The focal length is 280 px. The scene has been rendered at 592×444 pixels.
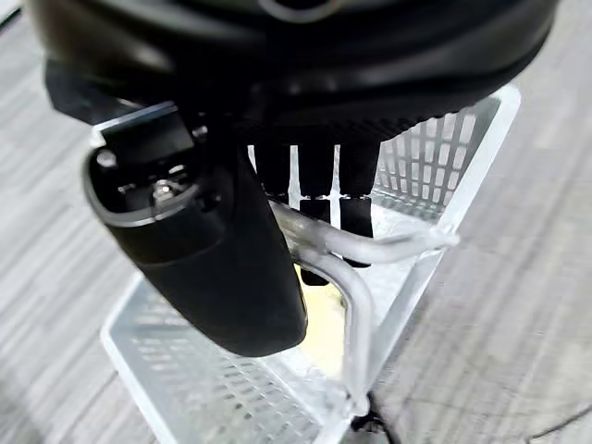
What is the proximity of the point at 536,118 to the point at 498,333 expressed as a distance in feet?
1.751

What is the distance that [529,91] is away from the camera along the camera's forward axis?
0.718 meters

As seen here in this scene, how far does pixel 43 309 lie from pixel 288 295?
1079mm

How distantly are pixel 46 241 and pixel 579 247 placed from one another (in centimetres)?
144.7

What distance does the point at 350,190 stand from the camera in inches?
4.82

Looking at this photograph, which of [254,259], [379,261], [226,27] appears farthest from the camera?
[379,261]

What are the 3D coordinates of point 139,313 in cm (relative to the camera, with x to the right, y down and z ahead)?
(-16.8, 9.0, 30.3)

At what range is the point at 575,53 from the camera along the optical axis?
728mm

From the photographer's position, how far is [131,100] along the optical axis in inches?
1.95

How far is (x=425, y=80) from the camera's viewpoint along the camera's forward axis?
0.047m

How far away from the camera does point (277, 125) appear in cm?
5.7

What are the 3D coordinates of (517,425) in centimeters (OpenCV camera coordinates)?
(38.3, 33.7, 47.5)

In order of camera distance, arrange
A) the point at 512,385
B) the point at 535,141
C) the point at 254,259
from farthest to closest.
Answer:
the point at 535,141, the point at 512,385, the point at 254,259

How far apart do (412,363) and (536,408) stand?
20.9cm

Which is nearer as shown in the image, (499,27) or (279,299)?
(499,27)

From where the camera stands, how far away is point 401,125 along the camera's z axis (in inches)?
2.51

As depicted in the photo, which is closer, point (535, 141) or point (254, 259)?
point (254, 259)

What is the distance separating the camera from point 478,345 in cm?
53.5

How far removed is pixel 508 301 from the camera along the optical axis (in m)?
0.551

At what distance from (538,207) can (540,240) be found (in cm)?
7.8

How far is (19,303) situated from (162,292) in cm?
115.8

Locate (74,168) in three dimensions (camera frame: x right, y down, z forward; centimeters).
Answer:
(-82.3, -22.8, 104.9)

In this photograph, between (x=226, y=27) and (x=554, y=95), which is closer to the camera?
(x=226, y=27)
